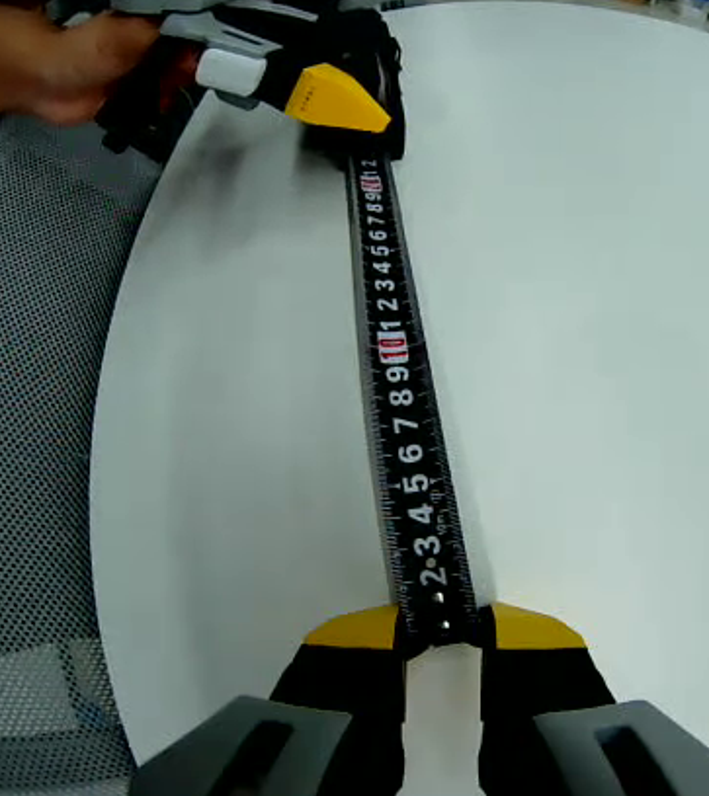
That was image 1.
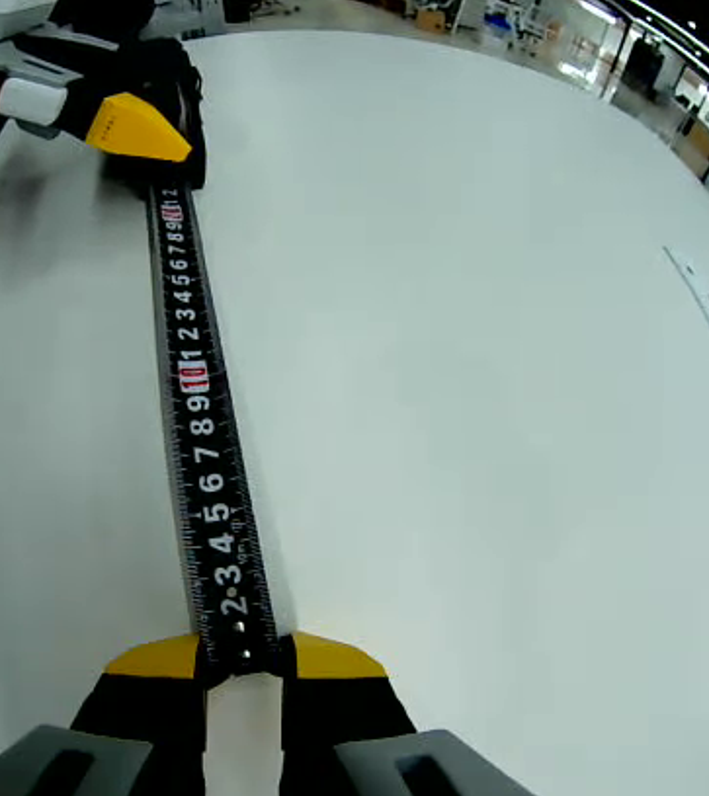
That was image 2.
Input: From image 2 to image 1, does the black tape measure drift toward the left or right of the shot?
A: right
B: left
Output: A
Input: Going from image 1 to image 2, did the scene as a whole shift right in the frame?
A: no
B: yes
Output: A
